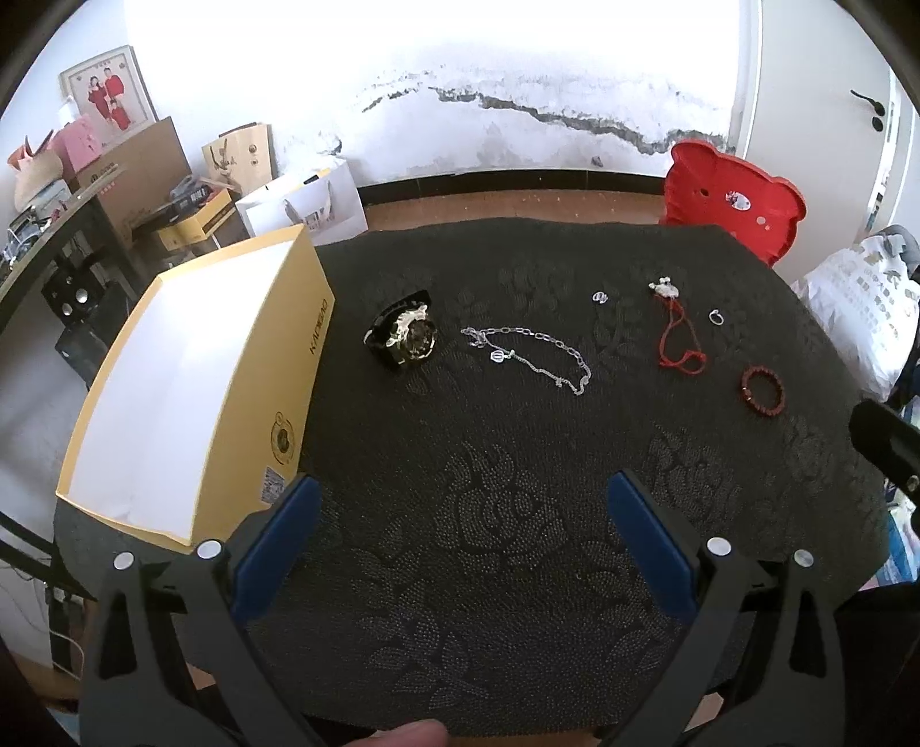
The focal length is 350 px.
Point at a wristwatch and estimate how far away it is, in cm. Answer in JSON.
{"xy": [401, 335], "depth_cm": 29.7}
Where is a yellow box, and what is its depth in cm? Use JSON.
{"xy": [187, 439], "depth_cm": 29.0}
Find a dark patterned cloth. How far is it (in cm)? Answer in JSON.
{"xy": [467, 587], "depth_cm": 20.7}
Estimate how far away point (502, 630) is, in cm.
18.6
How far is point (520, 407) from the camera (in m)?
0.289
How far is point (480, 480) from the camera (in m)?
0.255
